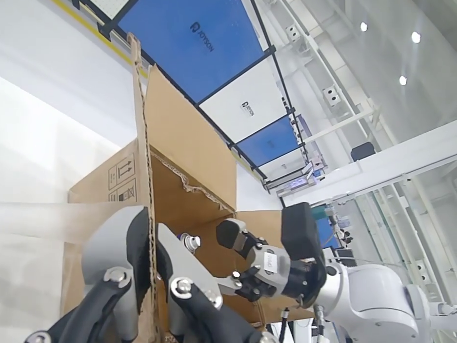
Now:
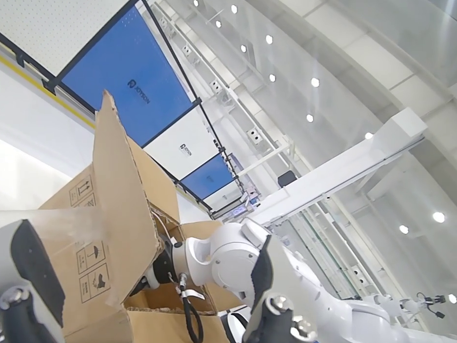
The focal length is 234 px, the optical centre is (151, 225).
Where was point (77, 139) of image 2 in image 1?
[129, 92]
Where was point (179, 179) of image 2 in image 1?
[235, 142]
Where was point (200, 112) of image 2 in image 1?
[271, 63]
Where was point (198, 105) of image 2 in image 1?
[270, 55]
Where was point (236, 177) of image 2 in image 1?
[301, 145]
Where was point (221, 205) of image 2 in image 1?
[278, 175]
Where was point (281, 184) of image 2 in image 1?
[354, 157]
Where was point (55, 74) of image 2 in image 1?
[112, 16]
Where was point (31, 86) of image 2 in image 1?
[87, 32]
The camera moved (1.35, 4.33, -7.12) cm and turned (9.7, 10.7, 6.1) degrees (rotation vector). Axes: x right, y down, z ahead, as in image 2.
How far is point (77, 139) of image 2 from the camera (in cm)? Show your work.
In image 1: (129, 92)
Lens distortion: small
Without the rotation = (129, 92) rotated by (-9.7, -10.7, -6.1) degrees = (75, 141)
Disparity in x = 75 − 77 = -2 px, too small to triangulate
Depth by eye ≈ 212.5 cm
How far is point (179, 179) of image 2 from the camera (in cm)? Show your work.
In image 1: (235, 142)
Lens distortion: small
Without the rotation = (235, 142) rotated by (-9.7, -10.7, -6.1) degrees = (179, 182)
Disparity in y = 182 − 179 = 3 px, too small to triangulate
Depth by eye ≈ 431.3 cm
